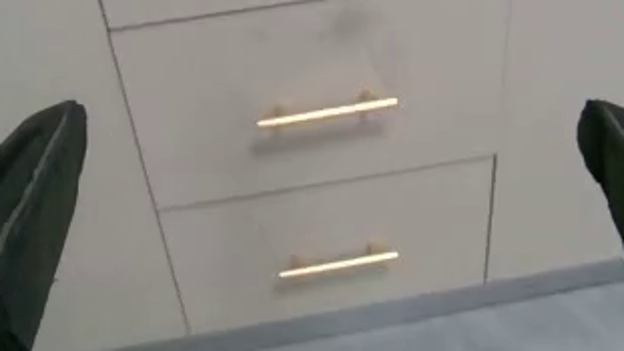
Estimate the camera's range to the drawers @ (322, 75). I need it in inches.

26.8 in.

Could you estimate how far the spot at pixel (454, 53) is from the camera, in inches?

27.5 in.

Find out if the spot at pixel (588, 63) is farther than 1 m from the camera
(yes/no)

No.

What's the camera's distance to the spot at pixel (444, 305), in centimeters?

97.7 cm.

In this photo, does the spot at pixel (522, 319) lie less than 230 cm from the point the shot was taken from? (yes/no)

Yes.

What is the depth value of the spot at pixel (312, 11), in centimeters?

63.9 cm.

